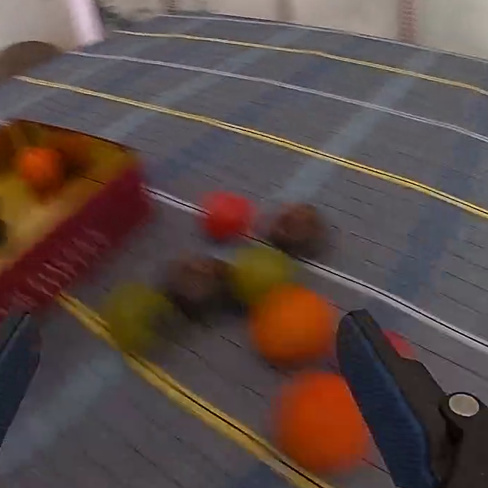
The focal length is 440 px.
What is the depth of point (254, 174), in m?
0.34
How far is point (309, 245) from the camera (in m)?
0.25
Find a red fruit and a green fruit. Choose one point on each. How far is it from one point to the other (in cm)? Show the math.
Red fruit: pixel (227, 215), depth: about 26.8 cm
Green fruit: pixel (260, 270), depth: about 21.8 cm
Difference across the image: about 2.9 cm
Depth difference = 26.8 - 21.8 = 5.0 cm
Straight-line distance = sqrt(difference across the image^2 + depth difference^2) = sqrt(2.9^2 + 5.0^2) = 5.8 cm
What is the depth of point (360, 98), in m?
0.42
